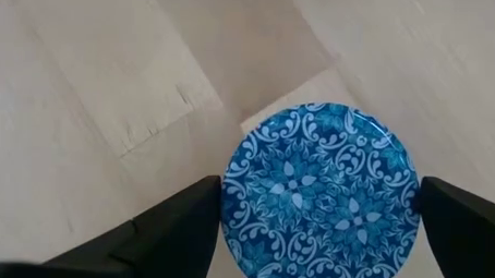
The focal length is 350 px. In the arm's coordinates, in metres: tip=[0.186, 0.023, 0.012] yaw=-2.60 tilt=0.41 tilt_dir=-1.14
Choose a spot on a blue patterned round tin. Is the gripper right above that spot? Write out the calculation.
Blue patterned round tin: at (321, 200)
Where the gripper would land: (325, 191)
Error right in the picture ≈ -0.003 m
Error up in the picture ≈ -0.002 m
Picture right, in the arm's axes = (cos(yaw), sin(yaw)) = (cos(-2.60), sin(-2.60)) = (-0.857, -0.516)
Picture up, in the arm's axes = (-sin(yaw), cos(yaw)) = (0.516, -0.857)
Move = error right × picture right + error up × picture up = -0.003 × (-0.857, -0.516) + (-0.002) × (0.516, -0.857) = (0.002, 0.003) m
Goal = tip + move = (0.186, 0.023) + (0.002, 0.003) = (0.188, 0.026) m
Distance to move = √(0.002² + 0.003²) = 0.004 m
Lined up (within 0.02 m)? 0.004 < 0.02, so yes
